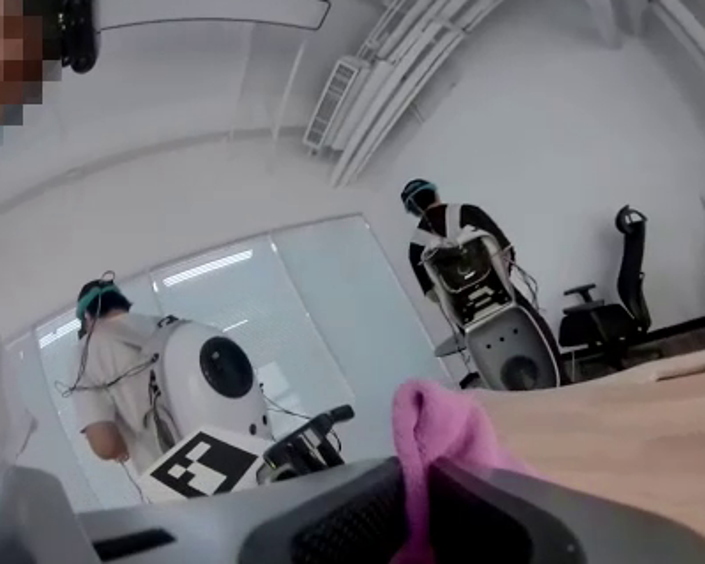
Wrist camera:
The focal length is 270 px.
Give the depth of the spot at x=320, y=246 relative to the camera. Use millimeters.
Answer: 2711 millimeters
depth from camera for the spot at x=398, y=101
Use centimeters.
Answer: 212.5 centimeters
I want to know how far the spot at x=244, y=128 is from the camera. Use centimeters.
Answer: 258.8 centimeters
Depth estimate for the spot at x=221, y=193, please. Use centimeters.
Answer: 250.7 centimeters
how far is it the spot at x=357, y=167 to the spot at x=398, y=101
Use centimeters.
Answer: 81.4 centimeters
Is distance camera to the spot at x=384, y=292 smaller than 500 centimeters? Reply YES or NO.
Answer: YES
